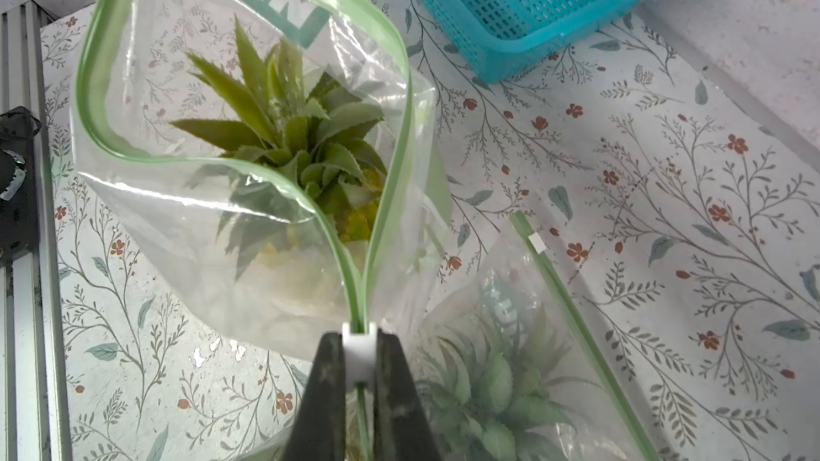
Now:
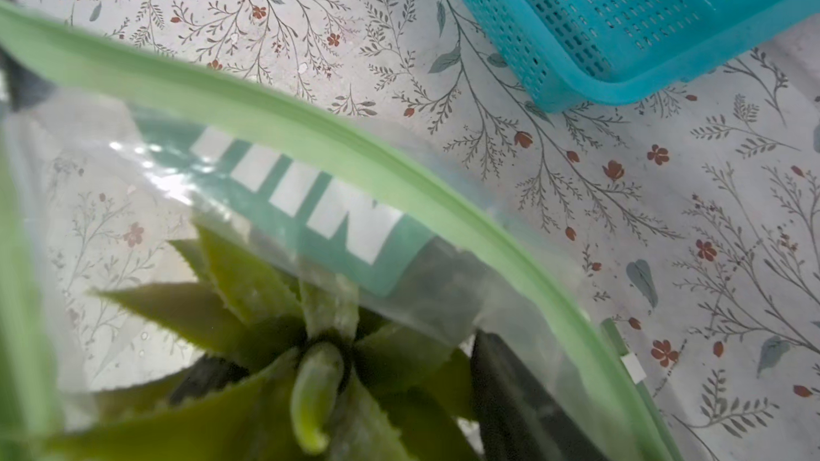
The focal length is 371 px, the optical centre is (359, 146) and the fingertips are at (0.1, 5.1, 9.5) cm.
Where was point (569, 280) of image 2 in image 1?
[503, 203]
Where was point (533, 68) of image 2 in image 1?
[469, 45]
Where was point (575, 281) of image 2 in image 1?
[508, 203]
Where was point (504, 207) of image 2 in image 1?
[454, 153]
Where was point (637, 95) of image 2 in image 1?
[527, 47]
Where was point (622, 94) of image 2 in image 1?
[516, 47]
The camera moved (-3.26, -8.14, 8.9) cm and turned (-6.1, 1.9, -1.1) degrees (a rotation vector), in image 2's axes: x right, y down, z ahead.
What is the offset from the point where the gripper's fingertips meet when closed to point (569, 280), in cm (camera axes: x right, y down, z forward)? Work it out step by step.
Same point in image 1: (503, 203)
Lens distortion: small
With the camera's turn undone = (503, 203) rotated by (6.1, -1.9, 1.1) degrees = (487, 165)
Disparity in y = 165 − 280 = -115 px
Pixels from centre = 165 − 146 = 19 px
Depth = (focal length × move down − pixels from centre × move ahead) ÷ disparity = (371 × (-8.14) − 19 × 8.9) ÷ (-115) = (-3019.94 − 169.1) ÷ (-115) = -3189.04 ÷ (-115) = 27.7 cm
Right of the camera ≈ 15.7 cm
Down from the camera ≈ 9.3 cm
Offset = (right, down, depth) − fingertips = (15.7, 9.3, 27.7) − (0.1, 5.1, 9.5) = (15.6, 4.2, 18.2) cm
If I closed now, would that point be between the fingertips? no
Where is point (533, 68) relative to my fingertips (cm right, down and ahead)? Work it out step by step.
Same point in image 1: (469, 45)
Lens distortion: small
With the camera's turn undone = (469, 45) rotated by (6.1, -1.9, 1.1) degrees = (462, 4)
Disparity in x = 462 − 533 = -71 px
Pixels from centre = 462 − 359 = 103 px
Depth = (focal length × move right − pixels from centre × move ahead) ÷ disparity = (371 × (-3.26) − 103 × 8.9) ÷ (-71) = (-1209.46 − 916.7) ÷ (-71) = -2126.16 ÷ (-71) = 29.9 cm
Right of the camera ≈ 14.1 cm
Down from the camera ≈ -5.9 cm
Offset = (right, down, depth) − fingertips = (14.1, -5.9, 29.9) − (0.1, 5.1, 9.5) = (14.0, -11.0, 20.4) cm
If I closed now, would that point be between the fingertips? no
